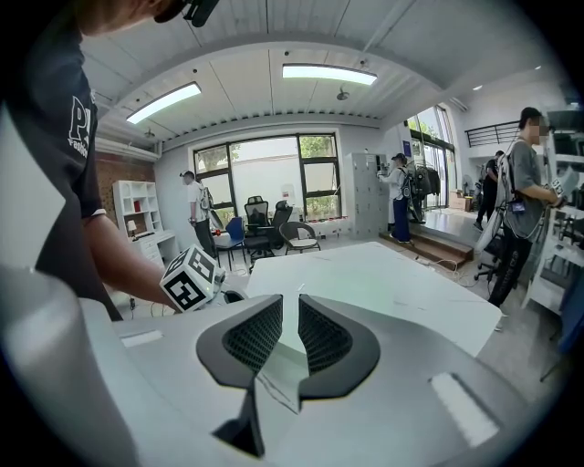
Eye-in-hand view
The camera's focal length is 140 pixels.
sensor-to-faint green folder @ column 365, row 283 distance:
0.42 m
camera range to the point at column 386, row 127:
2.59 m
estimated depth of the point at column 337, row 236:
3.08 m
